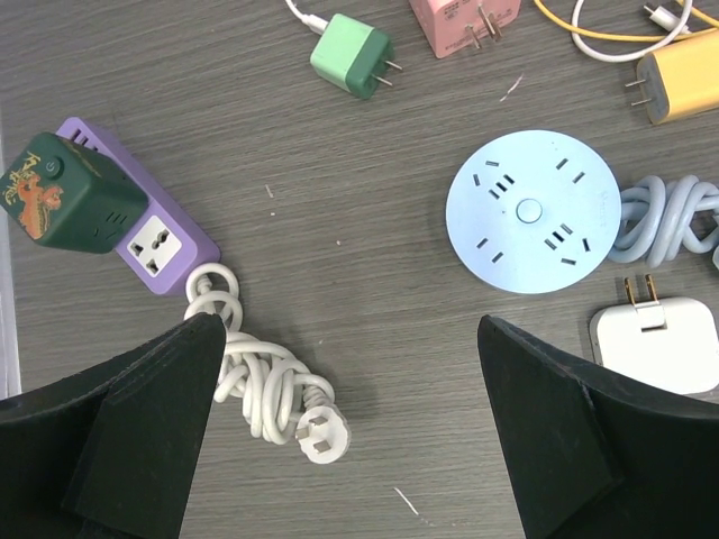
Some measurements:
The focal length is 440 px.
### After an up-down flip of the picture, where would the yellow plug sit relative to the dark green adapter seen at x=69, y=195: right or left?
right

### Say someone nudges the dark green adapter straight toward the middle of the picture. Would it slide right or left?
right

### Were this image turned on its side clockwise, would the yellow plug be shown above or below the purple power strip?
below

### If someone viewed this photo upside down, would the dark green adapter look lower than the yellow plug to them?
no

